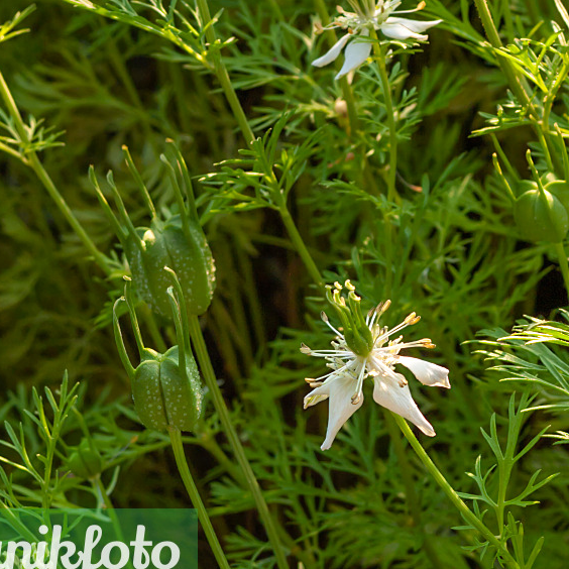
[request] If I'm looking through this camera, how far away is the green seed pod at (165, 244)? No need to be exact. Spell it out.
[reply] ten inches
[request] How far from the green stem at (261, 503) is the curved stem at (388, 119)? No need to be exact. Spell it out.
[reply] three inches
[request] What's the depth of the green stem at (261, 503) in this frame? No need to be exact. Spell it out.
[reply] eleven inches
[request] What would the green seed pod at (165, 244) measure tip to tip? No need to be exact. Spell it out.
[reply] one inch
